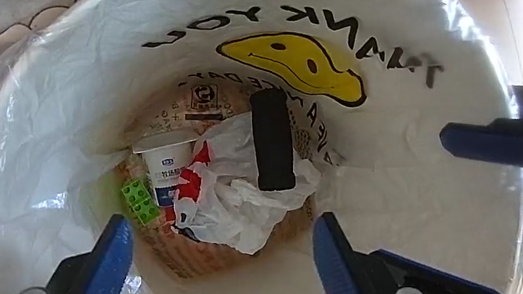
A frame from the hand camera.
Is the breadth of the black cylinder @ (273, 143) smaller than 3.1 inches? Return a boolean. True
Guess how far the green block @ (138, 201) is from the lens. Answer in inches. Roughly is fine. 14
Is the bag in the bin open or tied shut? The bag is open, so the things inside it can be seen.
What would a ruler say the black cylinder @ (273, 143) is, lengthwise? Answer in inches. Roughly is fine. 3
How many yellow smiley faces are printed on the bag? One
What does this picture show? It looks down into an open white plastic bag with a yellow smiley face, holding a white cup, a green block, a black object and some crumpled white and red material, with parts of the gripper at the edges.
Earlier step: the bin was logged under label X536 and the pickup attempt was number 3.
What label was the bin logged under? X536
